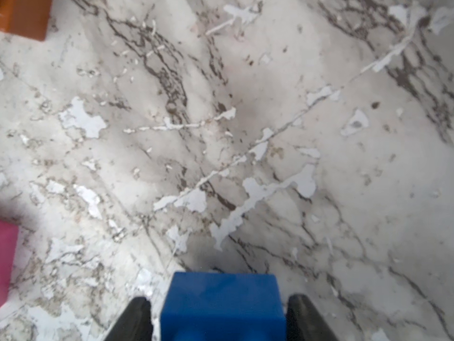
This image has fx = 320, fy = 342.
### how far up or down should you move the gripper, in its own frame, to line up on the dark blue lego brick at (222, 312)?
Up by 1.4cm

